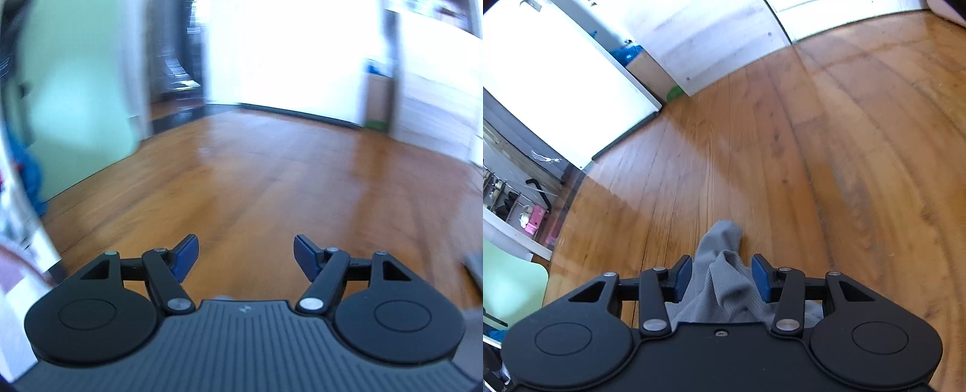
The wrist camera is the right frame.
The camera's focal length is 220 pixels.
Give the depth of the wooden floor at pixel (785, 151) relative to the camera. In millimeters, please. Roughly 368 mm
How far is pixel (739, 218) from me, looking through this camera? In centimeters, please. Roughly 34.7 cm
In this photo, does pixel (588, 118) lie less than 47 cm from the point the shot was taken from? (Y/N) N
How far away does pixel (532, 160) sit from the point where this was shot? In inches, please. Roughly 67.5 in
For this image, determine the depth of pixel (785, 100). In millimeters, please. Roughly 451 mm
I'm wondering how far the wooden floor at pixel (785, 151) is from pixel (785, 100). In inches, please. Roughly 6.7 in
